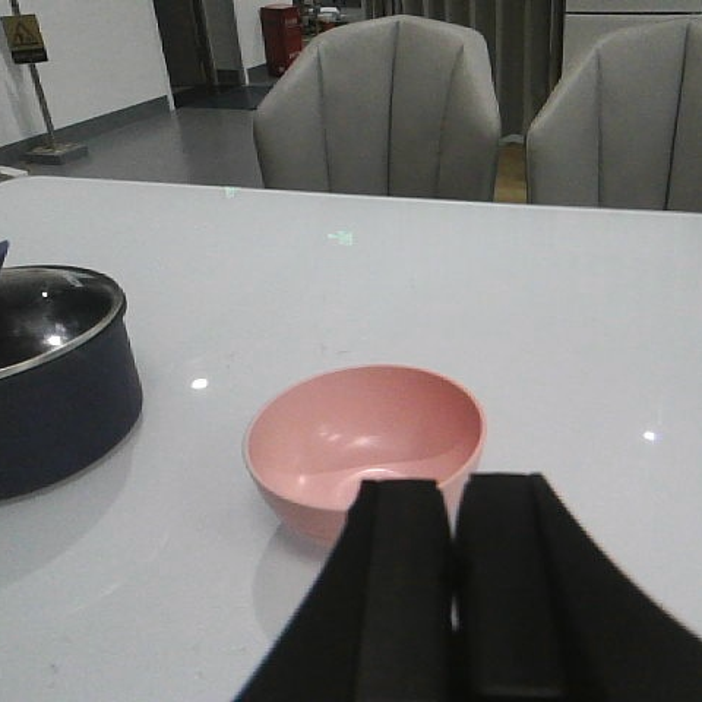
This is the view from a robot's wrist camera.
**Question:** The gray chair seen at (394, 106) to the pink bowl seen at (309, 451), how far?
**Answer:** Just about 107.7cm.

